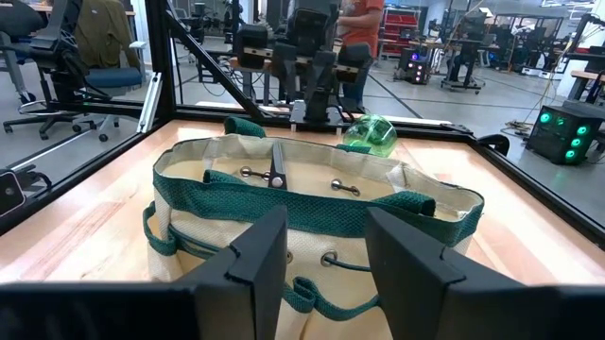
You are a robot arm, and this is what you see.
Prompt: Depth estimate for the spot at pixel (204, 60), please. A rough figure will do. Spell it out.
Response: sixty-nine centimetres

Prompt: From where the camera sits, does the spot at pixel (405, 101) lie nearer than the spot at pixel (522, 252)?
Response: no

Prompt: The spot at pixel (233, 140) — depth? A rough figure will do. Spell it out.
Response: twenty-three centimetres

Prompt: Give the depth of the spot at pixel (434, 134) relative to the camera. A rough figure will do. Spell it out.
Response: seventy-three centimetres

